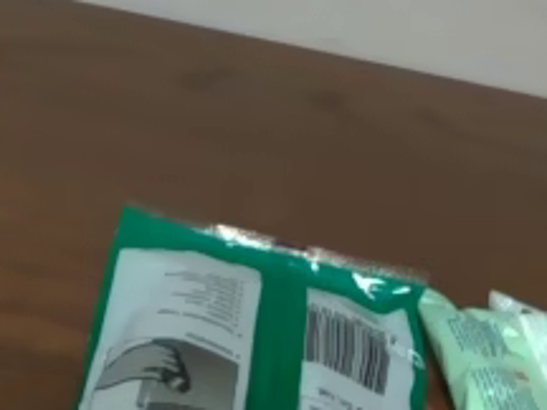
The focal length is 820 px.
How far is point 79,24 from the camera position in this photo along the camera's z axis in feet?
1.865

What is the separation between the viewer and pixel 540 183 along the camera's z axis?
541 millimetres

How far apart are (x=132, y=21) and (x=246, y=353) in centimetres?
35.5

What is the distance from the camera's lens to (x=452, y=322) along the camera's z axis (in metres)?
0.356

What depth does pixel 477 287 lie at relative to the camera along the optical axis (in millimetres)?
429

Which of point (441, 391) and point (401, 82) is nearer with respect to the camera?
point (441, 391)

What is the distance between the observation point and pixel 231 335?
1.027 feet

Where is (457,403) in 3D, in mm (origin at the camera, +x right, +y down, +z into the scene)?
(70, 77, 334)

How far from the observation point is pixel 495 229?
48.0cm

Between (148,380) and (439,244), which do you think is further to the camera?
(439,244)

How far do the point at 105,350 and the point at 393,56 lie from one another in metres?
0.407

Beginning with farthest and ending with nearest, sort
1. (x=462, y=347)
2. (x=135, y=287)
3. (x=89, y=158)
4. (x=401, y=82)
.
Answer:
(x=401, y=82) → (x=89, y=158) → (x=462, y=347) → (x=135, y=287)

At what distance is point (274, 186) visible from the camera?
1.508 ft

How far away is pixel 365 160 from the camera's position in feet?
1.673

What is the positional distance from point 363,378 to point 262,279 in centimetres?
5.6

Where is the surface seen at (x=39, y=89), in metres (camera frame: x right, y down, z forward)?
(-0.141, -0.069, 0.482)

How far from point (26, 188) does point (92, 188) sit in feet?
0.109

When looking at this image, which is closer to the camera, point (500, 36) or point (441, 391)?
point (441, 391)

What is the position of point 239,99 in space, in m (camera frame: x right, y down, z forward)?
(-0.023, -0.069, 0.532)

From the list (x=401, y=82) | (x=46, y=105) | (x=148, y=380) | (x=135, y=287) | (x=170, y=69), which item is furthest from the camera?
(x=401, y=82)

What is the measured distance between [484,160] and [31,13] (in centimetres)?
32.5

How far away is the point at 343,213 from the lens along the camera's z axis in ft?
1.494

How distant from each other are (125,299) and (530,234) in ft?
0.868
